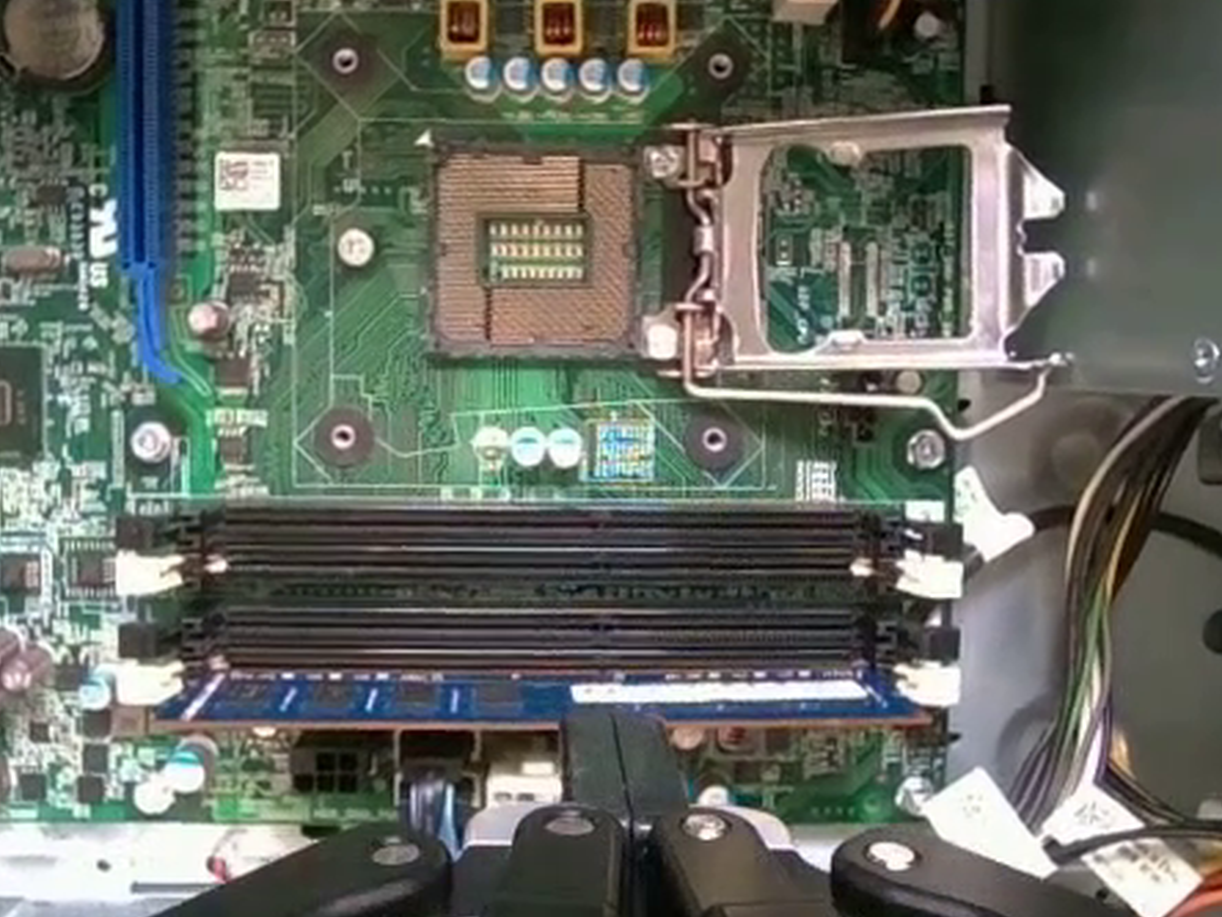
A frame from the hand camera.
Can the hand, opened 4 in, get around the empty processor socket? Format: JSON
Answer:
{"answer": true}
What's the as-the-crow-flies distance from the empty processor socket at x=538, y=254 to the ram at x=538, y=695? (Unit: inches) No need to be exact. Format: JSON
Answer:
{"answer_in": 3}
